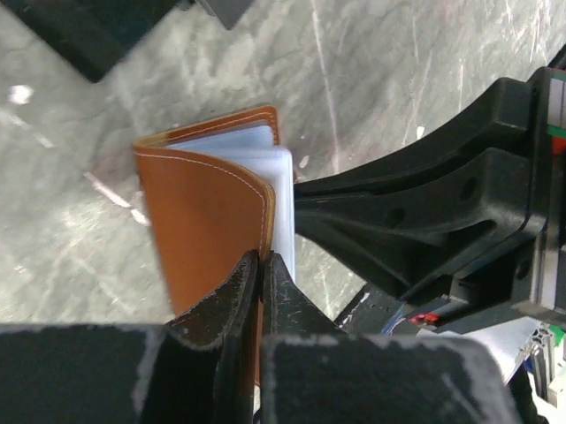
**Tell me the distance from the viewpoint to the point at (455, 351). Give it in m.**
0.033 meters.

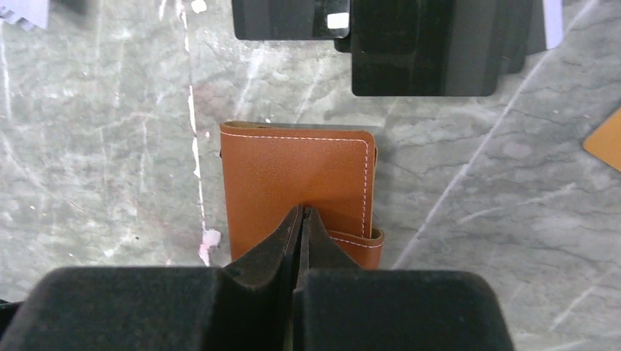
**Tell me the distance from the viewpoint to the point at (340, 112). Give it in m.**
0.130 meters.

